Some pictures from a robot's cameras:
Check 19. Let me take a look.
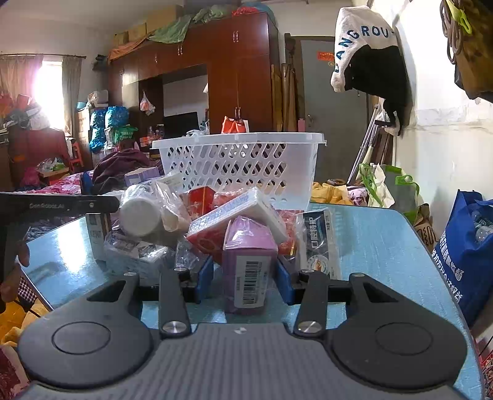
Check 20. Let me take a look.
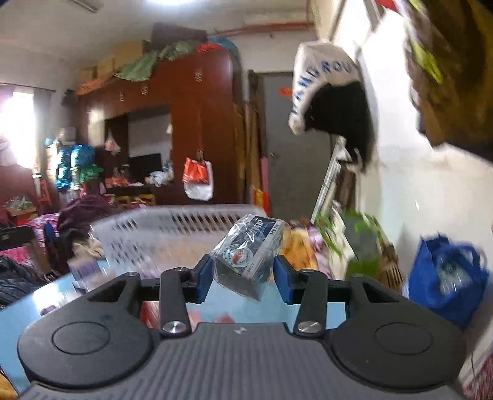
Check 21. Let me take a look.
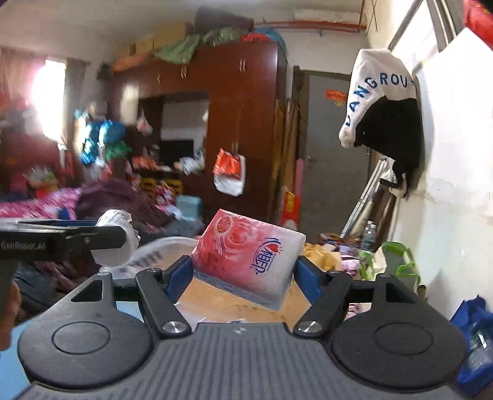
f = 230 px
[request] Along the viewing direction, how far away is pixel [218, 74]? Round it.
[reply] 93 inches
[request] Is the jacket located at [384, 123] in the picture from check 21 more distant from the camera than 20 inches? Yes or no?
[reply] yes
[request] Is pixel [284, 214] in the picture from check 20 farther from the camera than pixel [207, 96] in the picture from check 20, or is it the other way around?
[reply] pixel [284, 214] in the picture from check 20
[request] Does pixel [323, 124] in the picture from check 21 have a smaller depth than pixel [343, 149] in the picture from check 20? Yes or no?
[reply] no
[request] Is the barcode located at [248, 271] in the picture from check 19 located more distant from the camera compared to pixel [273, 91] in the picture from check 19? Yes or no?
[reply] no
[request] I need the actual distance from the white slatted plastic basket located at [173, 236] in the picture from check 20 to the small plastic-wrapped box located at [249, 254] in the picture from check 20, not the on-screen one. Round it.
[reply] 7 inches
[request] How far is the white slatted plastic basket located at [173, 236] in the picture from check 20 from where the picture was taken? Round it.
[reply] 11 inches
